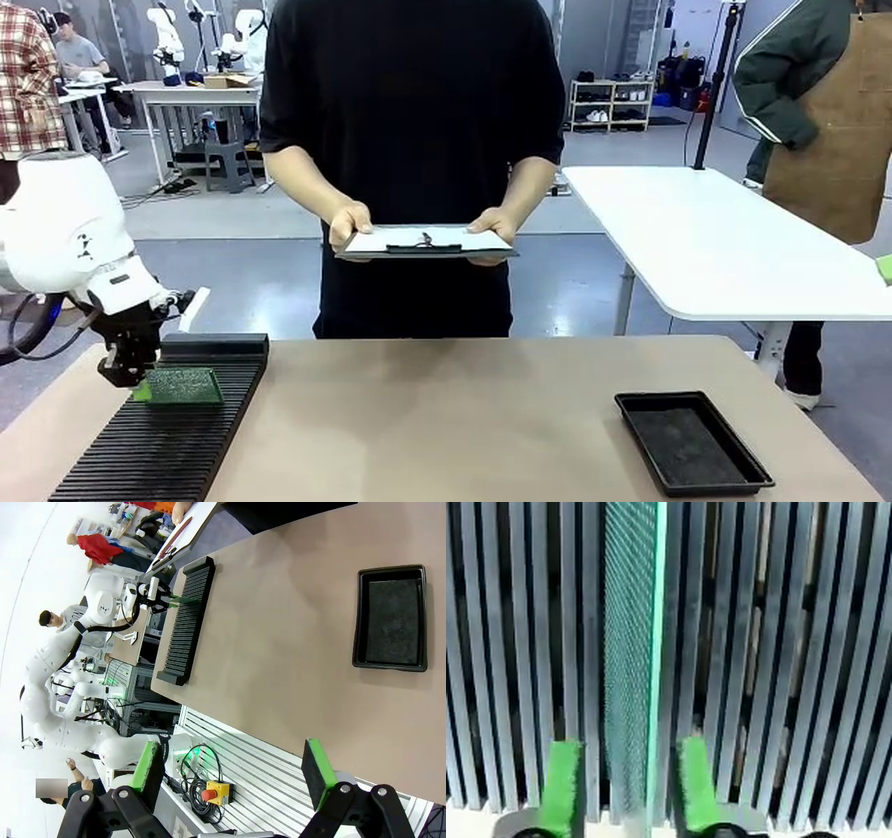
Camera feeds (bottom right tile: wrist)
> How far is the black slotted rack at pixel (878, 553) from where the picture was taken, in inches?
6.3 inches
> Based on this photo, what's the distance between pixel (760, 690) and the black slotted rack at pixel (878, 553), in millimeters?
58 millimeters
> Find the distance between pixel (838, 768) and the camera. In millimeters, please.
196 millimeters
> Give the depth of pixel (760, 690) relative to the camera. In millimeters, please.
182 millimeters
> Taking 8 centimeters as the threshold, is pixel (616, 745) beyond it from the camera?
Yes
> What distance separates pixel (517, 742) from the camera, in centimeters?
19.6 centimeters
